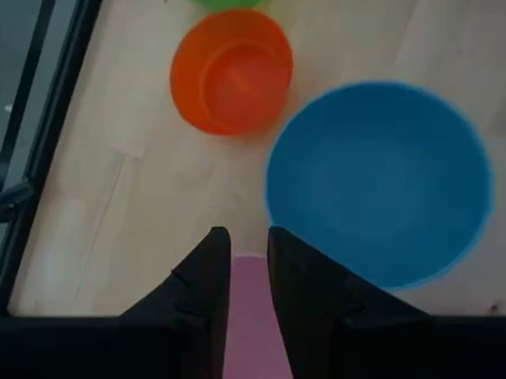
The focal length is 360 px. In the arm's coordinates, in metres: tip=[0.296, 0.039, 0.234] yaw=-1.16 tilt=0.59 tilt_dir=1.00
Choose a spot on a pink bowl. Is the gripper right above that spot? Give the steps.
Pink bowl: pixel (253, 313)
Going straight down, the gripper lands at: (317, 235)
Error right in the image ≈ -0.061 m
Error up in the image ≈ -0.072 m
Image right, in the arm's axes = (cos(yaw), sin(yaw)) = (cos(-1.16), sin(-1.16)) = (0.399, -0.917)
Image up, in the arm's axes = (-sin(yaw), cos(yaw)) = (0.917, 0.399)
Move = error right * image right + error up * image up = -0.061 * (0.399, -0.917) + (-0.072) * (0.917, 0.399) = (-0.090, 0.027) m
New position = tip + move = (0.296, 0.039) + (-0.090, 0.027) = (0.206, 0.066) m
Length of the move = sqrt((-0.090)^2 + 0.027^2) = 0.094 m
Lined up (within 0.02 m)? 0.094 >= 0.02, so no
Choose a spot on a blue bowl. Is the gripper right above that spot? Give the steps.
Blue bowl: pixel (378, 185)
Going straight down, the gripper lands at: (317, 235)
Error right in the image ≈ 0.051 m
Error up in the image ≈ 0.041 m
Image right, in the arm's axes = (cos(yaw), sin(yaw)) = (cos(-1.16), sin(-1.16)) = (0.399, -0.917)
Image up, in the arm's axes = (-sin(yaw), cos(yaw)) = (0.917, 0.399)
Move = error right * image right + error up * image up = 0.051 * (0.399, -0.917) + 0.041 * (0.917, 0.399) = (0.058, -0.030) m
New position = tip + move = (0.296, 0.039) + (0.058, -0.030) = (0.354, 0.009) m
Length of the move = sqrt(0.058^2 + (-0.030)^2) = 0.065 m
Lined up (within 0.02 m)? 0.065 >= 0.02, so no
